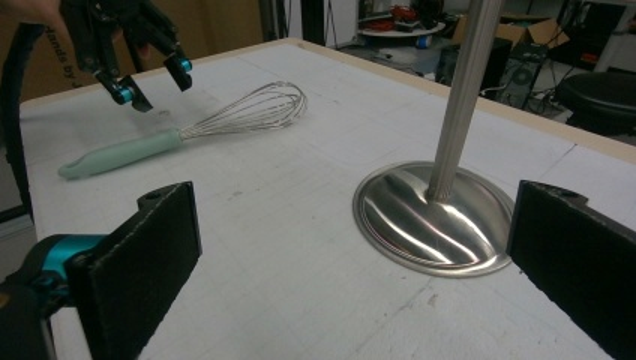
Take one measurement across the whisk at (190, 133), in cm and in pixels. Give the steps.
Actual span ≈ 32.3 cm
Opposite edges: (62, 176), (305, 95)
Span in the image = sqrt((305 - 62)^2 + (176 - 95)^2) = 256 px
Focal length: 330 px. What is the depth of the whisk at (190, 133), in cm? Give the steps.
Depth = focal length * actual span / span in the image = 330 * 32.3 / 256 = 41.6 cm
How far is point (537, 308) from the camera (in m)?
0.21
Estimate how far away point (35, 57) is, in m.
1.57
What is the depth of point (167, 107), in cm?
49.6
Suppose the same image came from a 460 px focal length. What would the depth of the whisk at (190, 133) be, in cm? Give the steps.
Depth = focal length * actual span / span in the image = 460 * 32.3 / 256 = 58.0 cm
